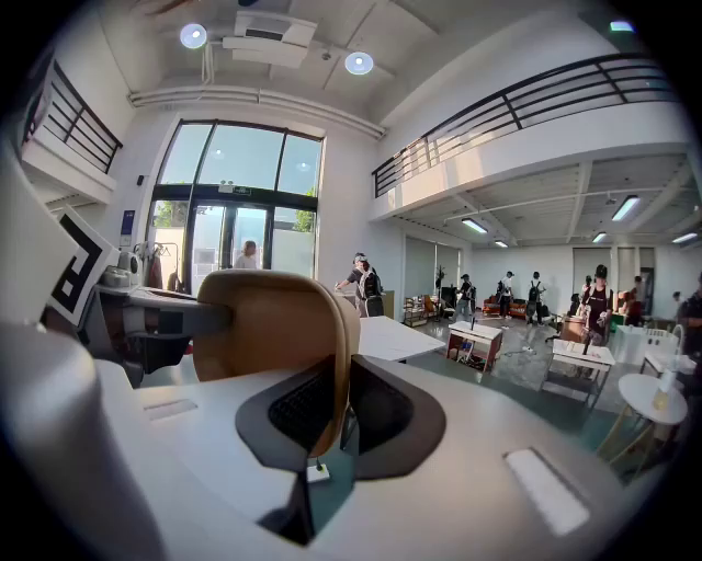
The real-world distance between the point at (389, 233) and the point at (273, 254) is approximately nine feet.
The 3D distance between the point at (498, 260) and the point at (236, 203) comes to twenty-five feet.
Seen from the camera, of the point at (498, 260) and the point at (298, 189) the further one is the point at (498, 260).
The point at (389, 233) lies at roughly thirteen feet from the camera.
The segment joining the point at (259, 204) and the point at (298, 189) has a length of three feet.
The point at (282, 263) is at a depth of ten feet.
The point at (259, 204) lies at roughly nine feet from the camera.
